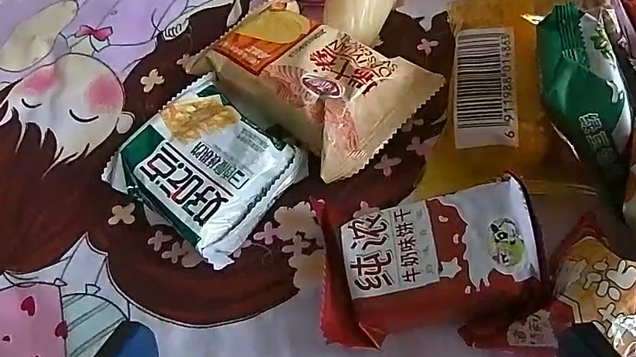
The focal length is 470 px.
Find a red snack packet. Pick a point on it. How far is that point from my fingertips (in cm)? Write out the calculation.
Where the fingertips would meet: pixel (353, 314), depth ≈ 13.1 cm
Red snack packet: pixel (453, 257), depth ≈ 15.0 cm
Ahead = object depth − fingertip depth = 15.0 − 13.1 = 1.9 cm
Right of the fingertips ≈ 3.2 cm
Down from the fingertips ≈ -1.3 cm
Straight-line distance = √(ahead² + right² + down²) = √(1.9² + 3.2² + (-1.3)²) = 3.9 cm
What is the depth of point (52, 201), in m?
0.197
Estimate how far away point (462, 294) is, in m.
0.143
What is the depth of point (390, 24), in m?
0.245
